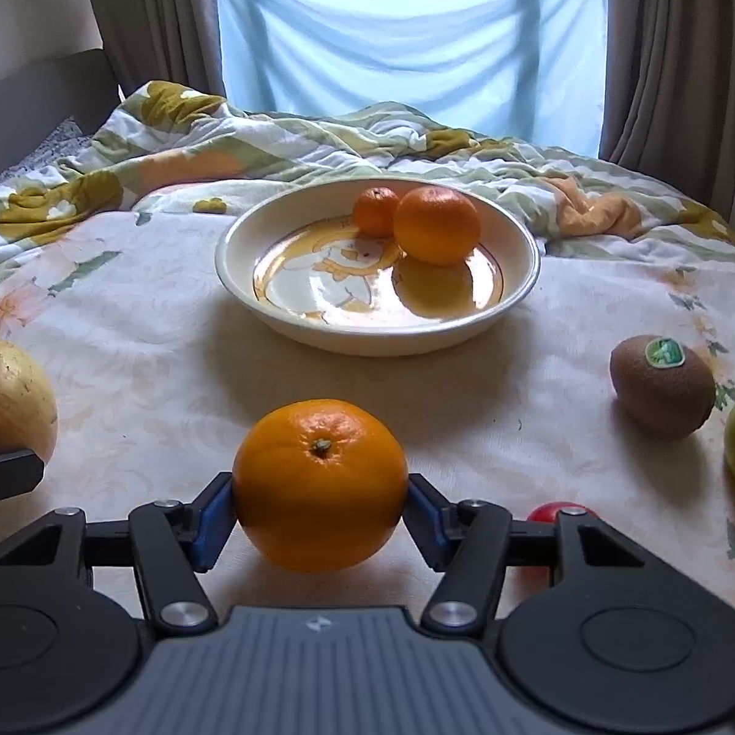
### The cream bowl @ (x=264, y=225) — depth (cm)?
Estimated at 30.9 cm.

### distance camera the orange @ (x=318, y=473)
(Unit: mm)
I'd say 112 mm.

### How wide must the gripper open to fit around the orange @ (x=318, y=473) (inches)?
1.9 in, roughly.

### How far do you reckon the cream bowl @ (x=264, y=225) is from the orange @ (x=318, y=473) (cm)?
Close to 23.9 cm.

